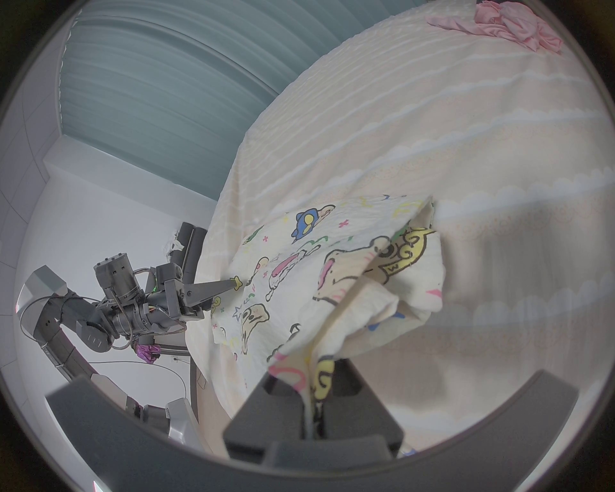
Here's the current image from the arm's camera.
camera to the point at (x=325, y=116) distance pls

About 28.9 cm

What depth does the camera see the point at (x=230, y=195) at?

About 59.4 cm

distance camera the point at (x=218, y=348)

About 29.8 cm

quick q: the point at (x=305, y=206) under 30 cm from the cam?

Yes

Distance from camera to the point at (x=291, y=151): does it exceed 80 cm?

No

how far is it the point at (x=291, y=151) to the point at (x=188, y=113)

About 150.3 cm

